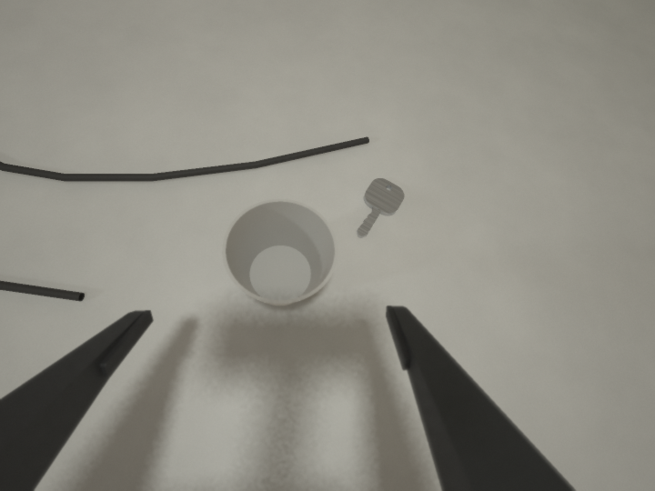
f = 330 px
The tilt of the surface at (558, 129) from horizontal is 0°.
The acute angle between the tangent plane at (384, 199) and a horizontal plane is 0°.
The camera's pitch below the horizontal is 64°.
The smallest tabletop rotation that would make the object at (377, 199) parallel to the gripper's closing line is 59°.
